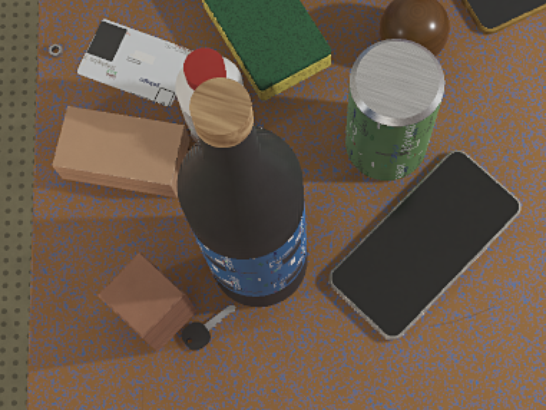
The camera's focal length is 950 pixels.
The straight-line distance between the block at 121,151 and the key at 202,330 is 6.0 inches.
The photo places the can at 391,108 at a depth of 25.6 inches.
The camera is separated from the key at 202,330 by 28.8 inches.
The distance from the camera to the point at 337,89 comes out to 31.1 inches.
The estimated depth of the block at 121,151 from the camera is 29.5 inches.
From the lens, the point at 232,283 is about 26.4 inches away.
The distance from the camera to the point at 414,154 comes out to 28.2 inches.
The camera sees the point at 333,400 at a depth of 28.1 inches.
